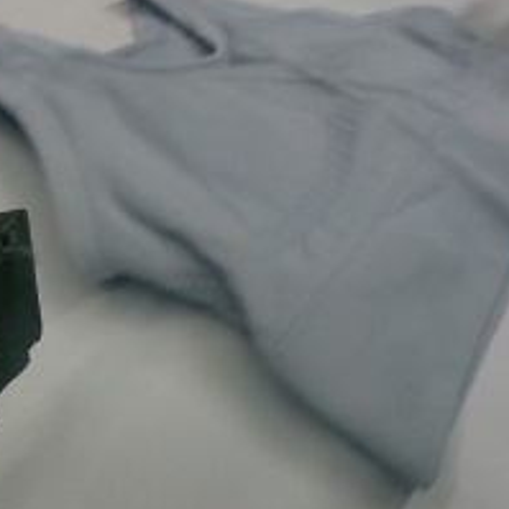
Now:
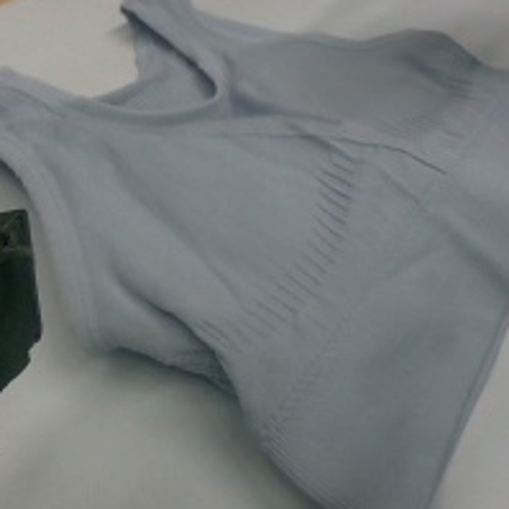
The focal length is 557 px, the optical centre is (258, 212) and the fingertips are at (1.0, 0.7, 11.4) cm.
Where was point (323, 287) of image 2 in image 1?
[332, 216]
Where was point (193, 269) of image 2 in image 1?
[197, 196]
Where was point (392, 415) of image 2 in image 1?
[406, 339]
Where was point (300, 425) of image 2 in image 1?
[312, 343]
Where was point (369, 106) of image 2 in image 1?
[370, 65]
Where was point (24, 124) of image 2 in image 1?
[19, 66]
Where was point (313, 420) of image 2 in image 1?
[325, 339]
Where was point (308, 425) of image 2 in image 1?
[320, 344]
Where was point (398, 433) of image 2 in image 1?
[413, 357]
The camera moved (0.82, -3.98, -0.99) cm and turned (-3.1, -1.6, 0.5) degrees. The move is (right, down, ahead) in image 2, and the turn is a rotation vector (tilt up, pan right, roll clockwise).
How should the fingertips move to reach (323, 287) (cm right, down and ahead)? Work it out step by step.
Same point in image 1: (332, 216)
Lens distortion: small
Corrected for the turn = (332, 216) rotated by (3.1, 1.6, -0.5) degrees = (348, 185)
Disparity in y = 185 − 287 = -102 px
Pixels from centre = 185 − 212 = -27 px
Depth = (focal length × move down − pixels from centre × move ahead) ÷ disparity = (557 × (-3.98) − (-27) × (-0.99)) ÷ (-102) = (-2216.86 − 26.73) ÷ (-102) = -2243.59 ÷ (-102) = 22.0 cm
Right of the camera = (x − centre x) × depth ÷ focal length = (323 − 258) × 22.0 ÷ 557 = 2.6 cm
Down from the camera = (y − centre y) × depth ÷ focal length = (287 − 212) × 22.0 ÷ 557 = 3.0 cm
From the fingertips = (right, down, depth) − fingertips = (2.6, 3.0, 22.0) − (1.0, 0.7, 11.4) = (1.6, 2.3, 10.6) cm
Is that point where the fingertips would close? no
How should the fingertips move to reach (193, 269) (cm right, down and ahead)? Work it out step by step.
Same point in image 1: (197, 196)
Lens distortion: small
Corrected for the turn = (197, 196) rotated by (3.1, 1.6, -0.5) degrees = (212, 166)
Disparity in y = 166 − 269 = -103 px
Pixels from centre = 166 − 212 = -46 px
Depth = (focal length × move down − pixels from centre × move ahead) ÷ disparity = (557 × (-3.98) − (-46) × (-0.99)) ÷ (-103) = (-2216.86 − 45.54) ÷ (-103) = -2262.4 ÷ (-103) = 22.0 cm
Right of the camera = (x − centre x) × depth ÷ focal length = (193 − 258) × 22.0 ÷ 557 = -2.6 cm
Down from the camera = (y − centre y) × depth ÷ focal length = (269 − 212) × 22.0 ÷ 557 = 2.3 cm
From the fingertips = (right, down, depth) − fingertips = (-2.6, 2.3, 22.0) − (1.0, 0.7, 11.4) = (-3.6, 1.6, 10.6) cm
Is that point where the fingertips would close? no
